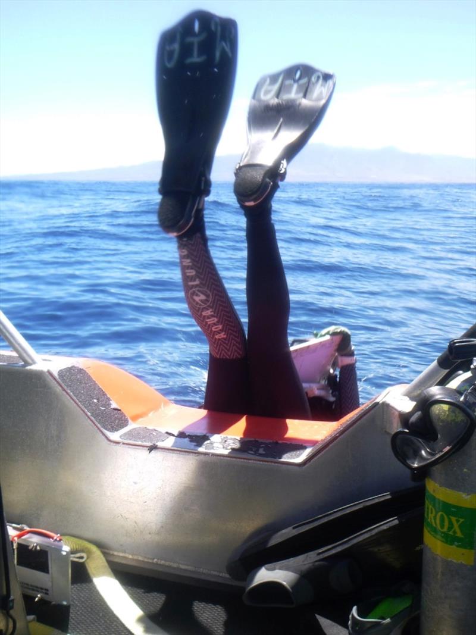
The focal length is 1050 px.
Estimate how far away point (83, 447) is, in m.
2.25
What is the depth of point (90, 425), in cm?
223.9
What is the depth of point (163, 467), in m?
2.19
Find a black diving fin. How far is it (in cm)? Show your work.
Pixel: (191, 110)
Endpoints: (177, 234), (203, 11)
Size in pixels = √((203 − 177)² + (234 − 11)²) = 225 px
Real size ≈ 56.0 cm
Depth = focal length × real size / size in pixels = 1050 × 56.0 / 225 = 261.3 cm
